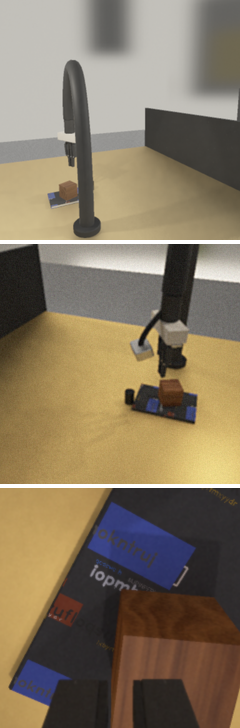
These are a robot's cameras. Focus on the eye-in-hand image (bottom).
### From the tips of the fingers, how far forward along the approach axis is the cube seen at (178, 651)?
2.3 in from the fingertips.

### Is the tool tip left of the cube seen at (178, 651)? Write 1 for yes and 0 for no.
1

